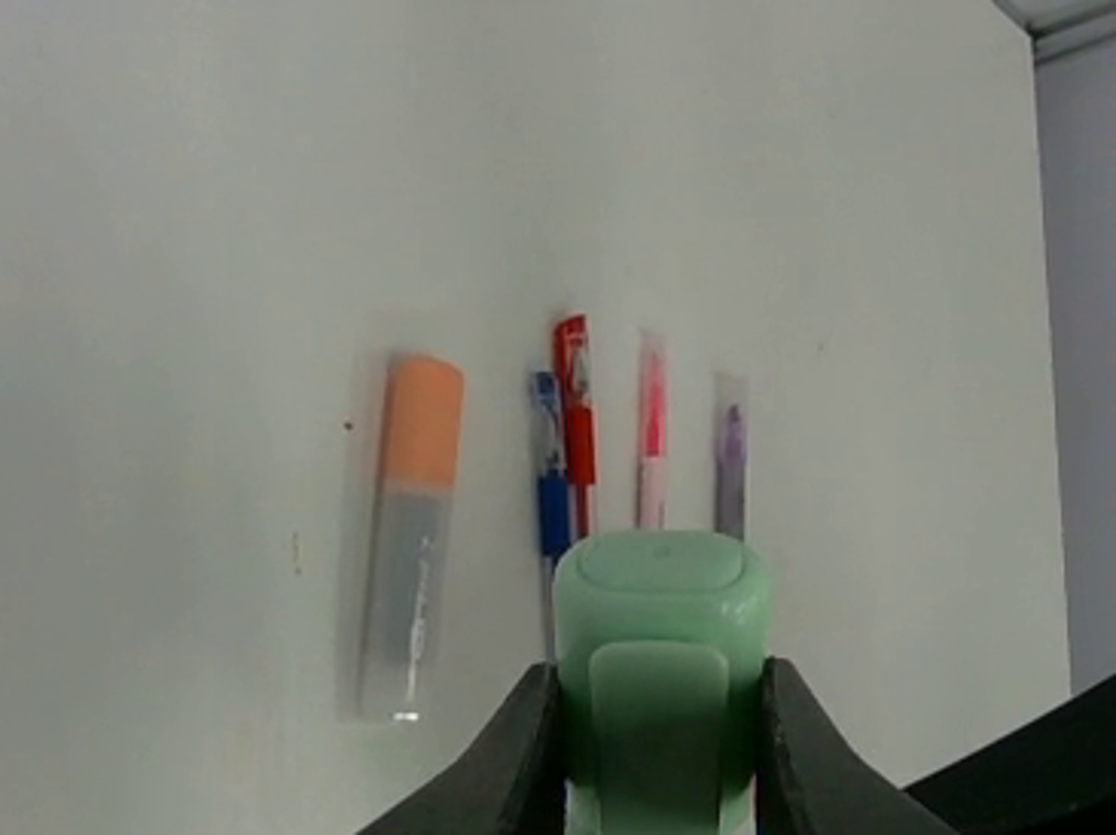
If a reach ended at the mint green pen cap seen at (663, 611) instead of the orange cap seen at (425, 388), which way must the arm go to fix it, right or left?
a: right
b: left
b
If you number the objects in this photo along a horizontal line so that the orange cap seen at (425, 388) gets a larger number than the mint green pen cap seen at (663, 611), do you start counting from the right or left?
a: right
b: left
a
